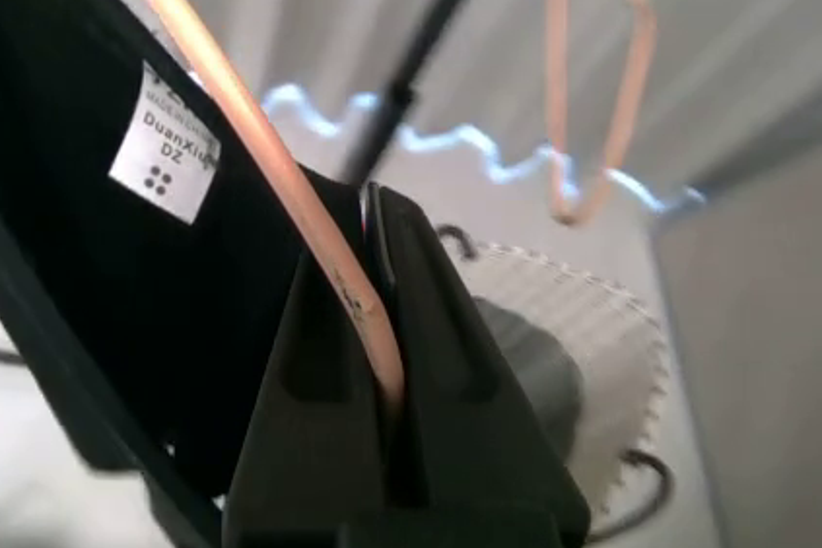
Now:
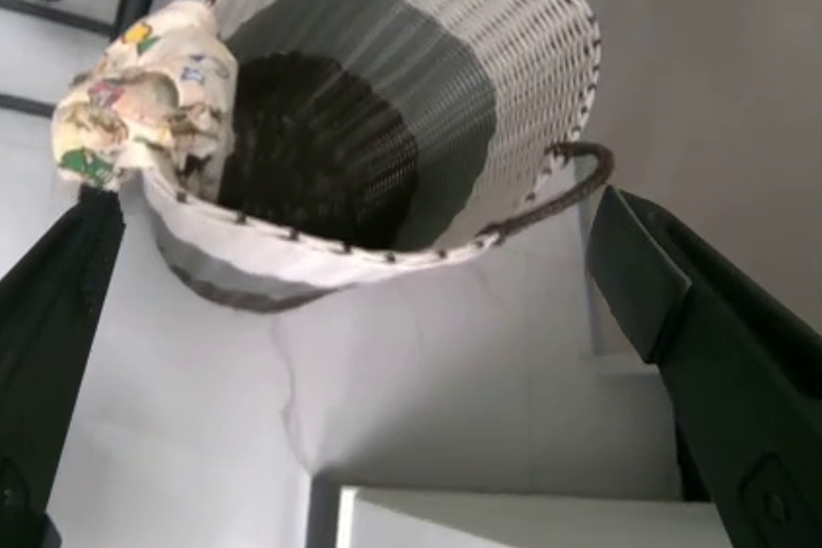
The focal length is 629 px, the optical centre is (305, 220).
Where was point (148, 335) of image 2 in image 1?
out of view
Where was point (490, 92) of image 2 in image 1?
[577, 373]
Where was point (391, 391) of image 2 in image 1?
out of view
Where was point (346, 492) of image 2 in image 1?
out of view
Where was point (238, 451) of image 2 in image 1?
out of view
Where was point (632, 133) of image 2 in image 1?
[742, 370]
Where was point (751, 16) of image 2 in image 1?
out of view
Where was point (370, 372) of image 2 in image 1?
out of view
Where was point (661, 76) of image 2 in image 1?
[762, 316]
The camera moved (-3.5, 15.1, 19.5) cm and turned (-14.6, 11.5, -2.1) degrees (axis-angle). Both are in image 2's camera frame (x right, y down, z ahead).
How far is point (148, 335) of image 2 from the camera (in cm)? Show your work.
In image 1: out of view, so can't triangulate
Estimated depth ≈ 81.3 cm
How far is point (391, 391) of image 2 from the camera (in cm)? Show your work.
In image 1: out of view, so can't triangulate
Estimated depth ≈ 94.8 cm
